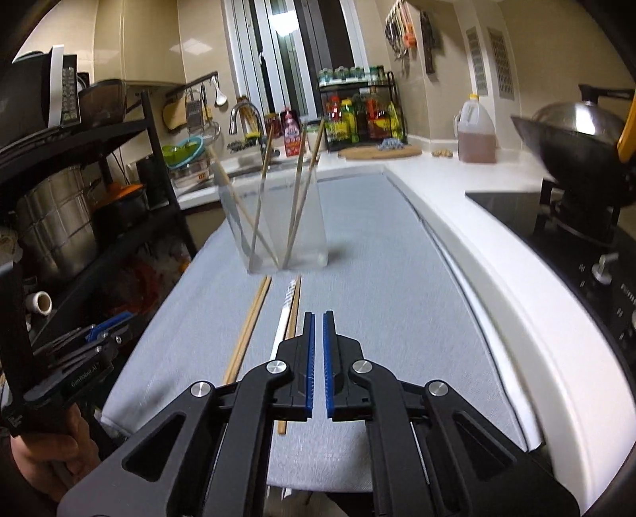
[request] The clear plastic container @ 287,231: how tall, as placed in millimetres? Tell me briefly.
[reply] The clear plastic container @ 287,231 rises 144 mm from the tabletop.
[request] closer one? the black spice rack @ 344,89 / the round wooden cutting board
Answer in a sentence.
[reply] Between the black spice rack @ 344,89 and the round wooden cutting board, the one more in the foreground is the round wooden cutting board.
